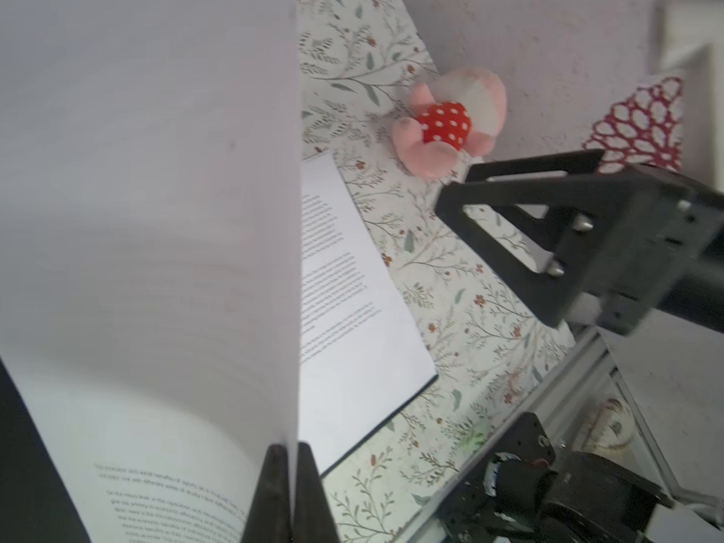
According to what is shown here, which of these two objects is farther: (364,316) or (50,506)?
(364,316)

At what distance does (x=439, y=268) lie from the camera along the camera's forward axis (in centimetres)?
49.9

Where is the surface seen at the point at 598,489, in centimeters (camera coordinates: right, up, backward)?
(21.3, -19.0, -36.3)

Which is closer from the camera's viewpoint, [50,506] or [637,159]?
[50,506]

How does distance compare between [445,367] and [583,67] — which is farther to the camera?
[583,67]

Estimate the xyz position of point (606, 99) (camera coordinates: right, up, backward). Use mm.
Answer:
(315, 214, -523)

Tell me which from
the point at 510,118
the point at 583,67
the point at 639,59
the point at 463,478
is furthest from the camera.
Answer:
the point at 510,118

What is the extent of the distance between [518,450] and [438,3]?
2.179 feet

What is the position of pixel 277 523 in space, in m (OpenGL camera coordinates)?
(-0.016, -0.046, -0.062)

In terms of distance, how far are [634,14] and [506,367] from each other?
17.14 inches

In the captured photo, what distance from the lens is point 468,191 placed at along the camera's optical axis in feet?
0.614

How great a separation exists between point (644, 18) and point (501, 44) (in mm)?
161

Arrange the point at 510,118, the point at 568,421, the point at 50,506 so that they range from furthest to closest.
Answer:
the point at 510,118
the point at 568,421
the point at 50,506

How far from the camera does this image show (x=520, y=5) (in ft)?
1.775

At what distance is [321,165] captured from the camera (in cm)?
42.7

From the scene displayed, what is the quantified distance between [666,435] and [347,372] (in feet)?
1.870

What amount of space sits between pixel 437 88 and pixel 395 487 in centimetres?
49.2

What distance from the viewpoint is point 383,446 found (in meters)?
0.398

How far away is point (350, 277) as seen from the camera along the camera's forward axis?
417 mm

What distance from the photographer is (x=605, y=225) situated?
15.7cm

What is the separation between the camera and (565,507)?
0.355 m

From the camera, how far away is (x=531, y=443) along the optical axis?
0.502m

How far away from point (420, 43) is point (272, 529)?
26.38 inches
